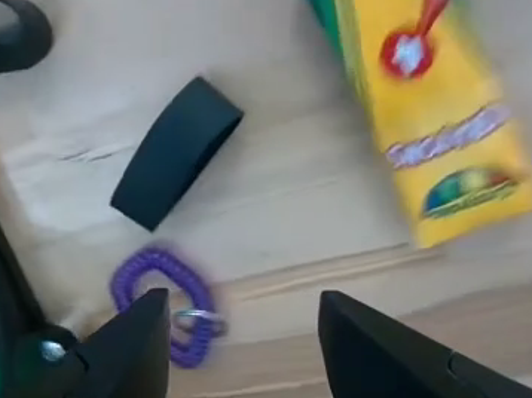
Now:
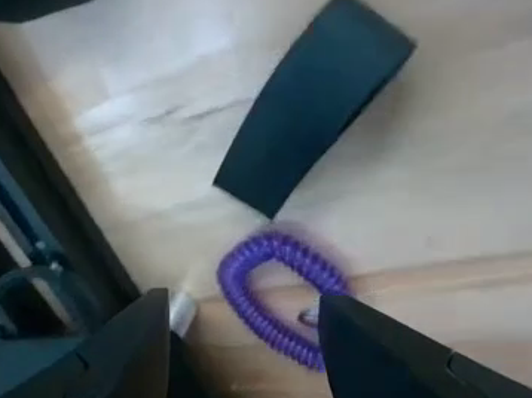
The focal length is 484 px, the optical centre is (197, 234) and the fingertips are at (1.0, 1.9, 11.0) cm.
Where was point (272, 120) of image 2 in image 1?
[152, 159]
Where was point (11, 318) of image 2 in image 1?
out of view
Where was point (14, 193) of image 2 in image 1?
out of view
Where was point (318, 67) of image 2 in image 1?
[183, 124]
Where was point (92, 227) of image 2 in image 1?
[5, 247]
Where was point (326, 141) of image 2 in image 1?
[190, 177]
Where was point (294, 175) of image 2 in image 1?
[169, 201]
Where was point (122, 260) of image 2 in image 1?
[27, 278]
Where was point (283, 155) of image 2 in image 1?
[159, 182]
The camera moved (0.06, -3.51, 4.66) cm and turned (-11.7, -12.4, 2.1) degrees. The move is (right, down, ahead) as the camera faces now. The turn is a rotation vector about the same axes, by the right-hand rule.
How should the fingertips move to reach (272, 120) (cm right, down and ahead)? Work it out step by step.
In image 1: (152, 159)
Lens distortion: small
Without the rotation = (152, 159) rotated by (11.7, 12.4, -2.1) degrees = (253, 52)
Shift in y = 52 - 120 = -68 px
Pixels from centre = 52 - 234 = -182 px
Depth = (focal length · move down - pixels from centre · move ahead) / shift = (484 · (-3.51) - (-182) · 4.66) / (-68) = (-1698.84 - (-848.12)) / (-68) = -850.72 / (-68) = 12.5 cm
Right of the camera = (x - centre x) · depth / focal length = (272 - 197) · 12.5 / 484 = 1.9 cm
Down from the camera = (y - centre y) · depth / focal length = (120 - 234) · 12.5 / 484 = -2.9 cm
Offset = (right, down, depth) - fingertips = (1.9, -2.9, 12.5) - (1.0, 1.9, 11.0) = (0.9, -4.8, 1.5) cm
Between the fingers? no
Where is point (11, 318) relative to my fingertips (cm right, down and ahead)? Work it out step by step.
In image 1: out of view, so can't triangulate
Estimated depth ≈ 20.8 cm
Right of the camera = (x - centre x) · depth / focal length = (11 - 197) · 20.8 / 484 = -8.0 cm
Down from the camera = (y - centre y) · depth / focal length = (318 - 234) · 20.8 / 484 = 3.6 cm
Offset = (right, down, depth) - fingertips = (-8.0, 3.6, 20.8) - (1.0, 1.9, 11.0) = (-9.0, 1.7, 9.8) cm
Between the fingers? no
